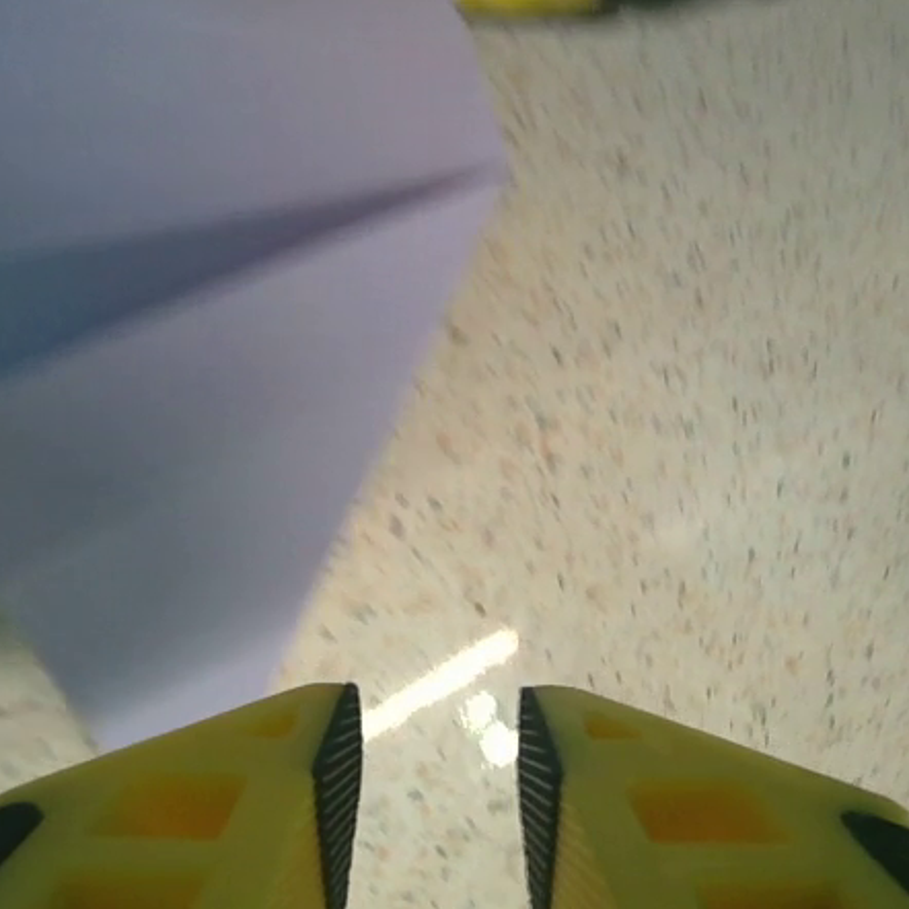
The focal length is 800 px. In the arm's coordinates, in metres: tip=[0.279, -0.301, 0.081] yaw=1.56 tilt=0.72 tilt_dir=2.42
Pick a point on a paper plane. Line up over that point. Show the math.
Paper plane: at (182, 309)
Spot straight below the gripper: (263, 624)
Offset right in the image ≈ -0.017 m
Offset up in the image ≈ 0.060 m
Image right, in the arm's axes = (cos(yaw), sin(yaw)) = (cos(1.56), sin(1.56)) = (0.011, 1.000)
Image up, in the arm's axes = (-sin(yaw), cos(yaw)) = (-1.000, 0.011)
Move = offset right × image right + offset up × image up = -0.017 × (0.011, 1.000) + 0.060 × (-1.000, 0.011) = (-0.060, -0.016) m
Target = tip + move = (0.279, -0.301) + (-0.060, -0.016) = (0.219, -0.317) m
Length of the move = √((-0.060)² + (-0.016)²) = 0.062 m
Lined up before the move (within 0.02 m)? 0.062 ≥ 0.02, so no
